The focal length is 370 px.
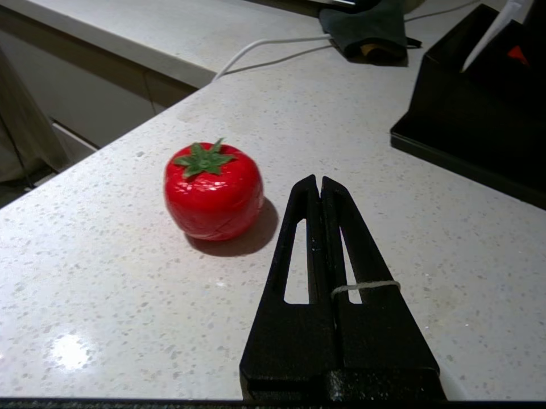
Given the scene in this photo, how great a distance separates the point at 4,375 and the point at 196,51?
449 mm

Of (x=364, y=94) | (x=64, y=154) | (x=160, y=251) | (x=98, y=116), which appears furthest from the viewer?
(x=64, y=154)

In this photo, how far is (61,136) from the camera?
1180mm

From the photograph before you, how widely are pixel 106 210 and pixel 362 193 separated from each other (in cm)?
23.0

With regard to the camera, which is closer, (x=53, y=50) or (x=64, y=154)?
(x=53, y=50)

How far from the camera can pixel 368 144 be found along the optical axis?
0.383 meters

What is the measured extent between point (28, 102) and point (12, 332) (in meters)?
1.147

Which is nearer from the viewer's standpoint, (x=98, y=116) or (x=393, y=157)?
(x=393, y=157)

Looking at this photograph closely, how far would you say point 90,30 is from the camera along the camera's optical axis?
629 mm

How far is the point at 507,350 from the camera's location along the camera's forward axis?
23.6cm

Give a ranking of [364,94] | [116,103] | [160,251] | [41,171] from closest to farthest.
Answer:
1. [160,251]
2. [364,94]
3. [116,103]
4. [41,171]

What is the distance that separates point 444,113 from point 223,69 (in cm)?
28.3

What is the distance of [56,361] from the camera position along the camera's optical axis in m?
0.240

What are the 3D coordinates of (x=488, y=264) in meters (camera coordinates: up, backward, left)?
(-0.048, -0.281, -0.170)

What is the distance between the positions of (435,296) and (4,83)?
140.0cm

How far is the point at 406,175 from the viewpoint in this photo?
0.351m

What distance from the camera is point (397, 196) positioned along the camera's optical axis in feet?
1.093

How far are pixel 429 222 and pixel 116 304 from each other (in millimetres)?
257

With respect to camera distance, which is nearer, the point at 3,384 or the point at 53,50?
the point at 3,384

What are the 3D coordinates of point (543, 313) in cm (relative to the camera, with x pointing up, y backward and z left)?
(-7.8, -25.2, -19.4)

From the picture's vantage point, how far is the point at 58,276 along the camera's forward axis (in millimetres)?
284

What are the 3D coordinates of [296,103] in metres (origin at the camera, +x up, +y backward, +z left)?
(0.120, -0.438, -0.029)

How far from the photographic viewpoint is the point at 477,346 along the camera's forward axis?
0.782ft
